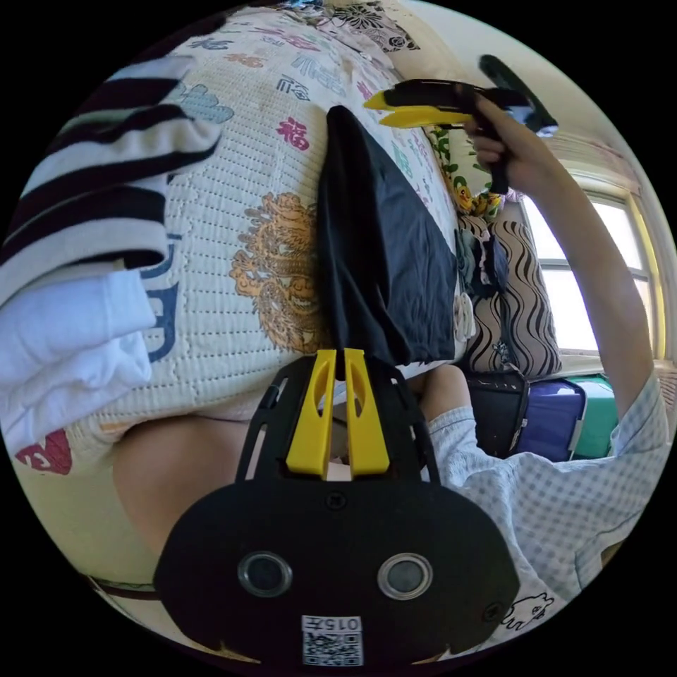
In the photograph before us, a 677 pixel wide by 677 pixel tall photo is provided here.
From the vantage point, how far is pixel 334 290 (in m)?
0.24

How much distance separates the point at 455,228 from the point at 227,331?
167.8cm

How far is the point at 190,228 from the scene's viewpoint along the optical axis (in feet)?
0.42

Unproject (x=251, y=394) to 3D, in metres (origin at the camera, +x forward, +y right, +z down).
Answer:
(0.177, -0.087, 0.046)

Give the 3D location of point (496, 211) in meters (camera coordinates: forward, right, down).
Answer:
(1.281, 1.490, -1.294)

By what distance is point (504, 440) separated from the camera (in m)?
0.97

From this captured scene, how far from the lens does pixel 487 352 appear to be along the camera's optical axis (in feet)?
4.45

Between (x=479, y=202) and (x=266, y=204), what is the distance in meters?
2.05

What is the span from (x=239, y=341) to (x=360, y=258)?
211mm

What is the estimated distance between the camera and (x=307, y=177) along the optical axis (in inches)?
8.86

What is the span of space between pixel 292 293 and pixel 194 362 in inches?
5.07

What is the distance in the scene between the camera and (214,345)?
0.15m

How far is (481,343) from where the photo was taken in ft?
4.50

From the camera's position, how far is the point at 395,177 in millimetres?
358

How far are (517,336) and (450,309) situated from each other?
1.09 m

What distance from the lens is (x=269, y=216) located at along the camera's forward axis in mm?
193

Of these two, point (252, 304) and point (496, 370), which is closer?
point (252, 304)

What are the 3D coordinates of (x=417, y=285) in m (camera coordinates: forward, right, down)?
(0.481, 0.198, -0.158)

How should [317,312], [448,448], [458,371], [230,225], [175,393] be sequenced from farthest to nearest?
[458,371], [448,448], [317,312], [230,225], [175,393]

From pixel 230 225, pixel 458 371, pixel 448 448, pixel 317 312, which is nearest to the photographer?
pixel 230 225

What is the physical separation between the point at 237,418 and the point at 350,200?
33.7 cm

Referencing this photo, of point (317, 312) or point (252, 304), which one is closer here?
point (252, 304)

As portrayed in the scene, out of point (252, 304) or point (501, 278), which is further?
point (501, 278)
